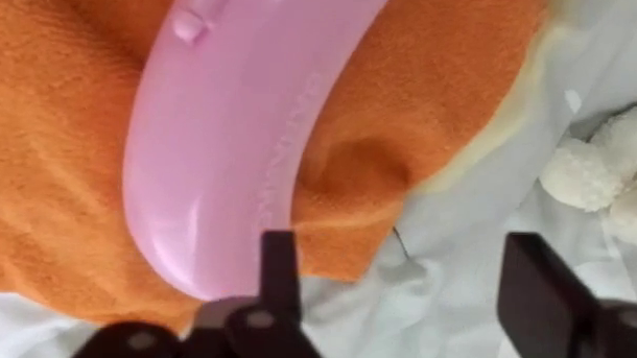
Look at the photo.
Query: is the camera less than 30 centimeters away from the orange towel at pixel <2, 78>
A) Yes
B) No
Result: A
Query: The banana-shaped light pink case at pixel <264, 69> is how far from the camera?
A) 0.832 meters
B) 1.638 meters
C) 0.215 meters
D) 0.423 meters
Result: C
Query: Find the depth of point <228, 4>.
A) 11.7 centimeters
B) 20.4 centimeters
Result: B
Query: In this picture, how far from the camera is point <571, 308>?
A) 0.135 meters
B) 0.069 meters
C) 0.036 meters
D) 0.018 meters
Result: A
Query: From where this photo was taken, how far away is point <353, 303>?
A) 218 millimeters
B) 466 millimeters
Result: B
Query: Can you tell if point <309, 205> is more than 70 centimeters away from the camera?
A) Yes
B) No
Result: B
